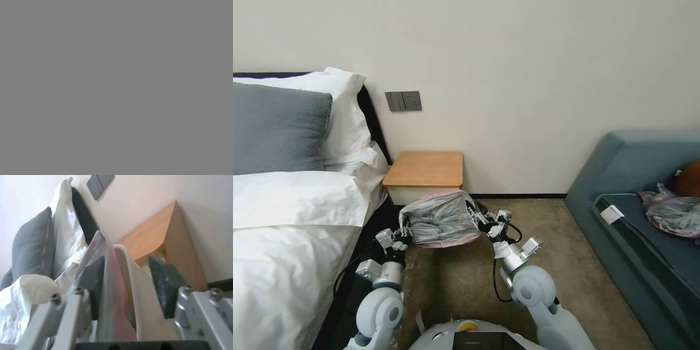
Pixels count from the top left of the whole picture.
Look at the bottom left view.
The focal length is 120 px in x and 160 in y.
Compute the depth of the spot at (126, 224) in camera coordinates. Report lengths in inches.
28.0 in.
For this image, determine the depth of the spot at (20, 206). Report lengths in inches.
40.9 in.
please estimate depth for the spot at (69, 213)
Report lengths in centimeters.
70.7 cm.
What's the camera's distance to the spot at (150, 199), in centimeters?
58.9 cm.
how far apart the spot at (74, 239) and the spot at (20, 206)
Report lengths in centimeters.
73.8 cm.
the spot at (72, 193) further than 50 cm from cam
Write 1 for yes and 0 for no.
1
